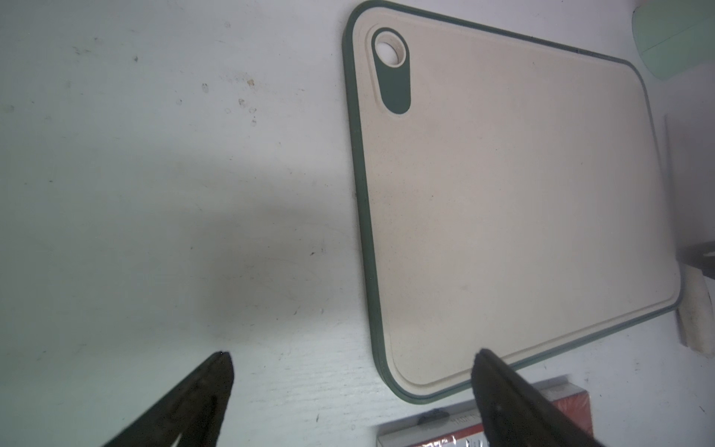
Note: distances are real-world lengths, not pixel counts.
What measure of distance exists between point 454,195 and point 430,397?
14.3 centimetres

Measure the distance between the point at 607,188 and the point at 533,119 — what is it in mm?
119

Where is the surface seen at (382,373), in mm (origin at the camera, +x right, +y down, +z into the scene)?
(19, 97, 169)

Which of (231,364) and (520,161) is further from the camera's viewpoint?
(520,161)

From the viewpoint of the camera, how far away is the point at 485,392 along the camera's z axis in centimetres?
8.7

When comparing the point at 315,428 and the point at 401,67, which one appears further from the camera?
the point at 401,67

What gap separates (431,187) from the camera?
0.645 ft

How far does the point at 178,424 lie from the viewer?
0.220 ft

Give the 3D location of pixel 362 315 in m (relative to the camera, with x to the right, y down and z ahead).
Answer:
(0.005, 0.060, 0.170)

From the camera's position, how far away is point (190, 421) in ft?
0.237

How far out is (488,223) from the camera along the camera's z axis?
0.211 metres

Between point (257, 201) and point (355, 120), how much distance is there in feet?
0.288

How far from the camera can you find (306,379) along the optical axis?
155 millimetres

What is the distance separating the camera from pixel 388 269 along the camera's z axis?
0.178 metres

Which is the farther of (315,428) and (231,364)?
(315,428)

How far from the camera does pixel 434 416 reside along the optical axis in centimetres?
17.9

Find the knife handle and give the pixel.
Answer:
(696,313)

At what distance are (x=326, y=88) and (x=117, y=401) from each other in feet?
0.681
